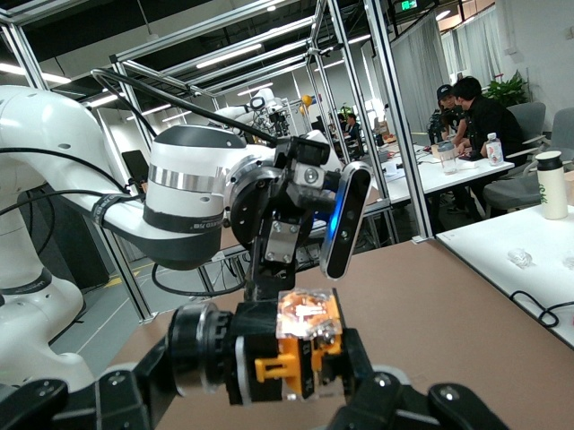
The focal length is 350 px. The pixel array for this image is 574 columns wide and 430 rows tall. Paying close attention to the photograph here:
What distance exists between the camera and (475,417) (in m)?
0.093

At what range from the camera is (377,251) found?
1.358m

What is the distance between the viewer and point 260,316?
0.451 feet

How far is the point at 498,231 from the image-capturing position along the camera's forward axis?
1.203 metres

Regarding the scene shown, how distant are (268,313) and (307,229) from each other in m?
0.207

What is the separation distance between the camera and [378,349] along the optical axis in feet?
2.698

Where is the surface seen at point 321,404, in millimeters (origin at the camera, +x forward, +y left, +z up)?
(713, -67, -390)

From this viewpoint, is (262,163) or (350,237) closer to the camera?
(350,237)

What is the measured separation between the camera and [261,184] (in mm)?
313

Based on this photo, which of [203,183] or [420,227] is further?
[420,227]

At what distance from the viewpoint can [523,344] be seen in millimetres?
705

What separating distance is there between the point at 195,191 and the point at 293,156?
0.123 meters

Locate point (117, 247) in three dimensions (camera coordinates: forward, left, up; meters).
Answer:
(1.300, 0.645, -0.118)

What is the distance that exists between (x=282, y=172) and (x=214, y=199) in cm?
10.0

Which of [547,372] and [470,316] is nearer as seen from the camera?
[547,372]

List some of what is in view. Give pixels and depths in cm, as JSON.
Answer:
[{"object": "switch", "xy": [300, 345], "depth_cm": 12.7}]

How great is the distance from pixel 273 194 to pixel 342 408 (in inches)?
9.00

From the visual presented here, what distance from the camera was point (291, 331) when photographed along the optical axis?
0.129m
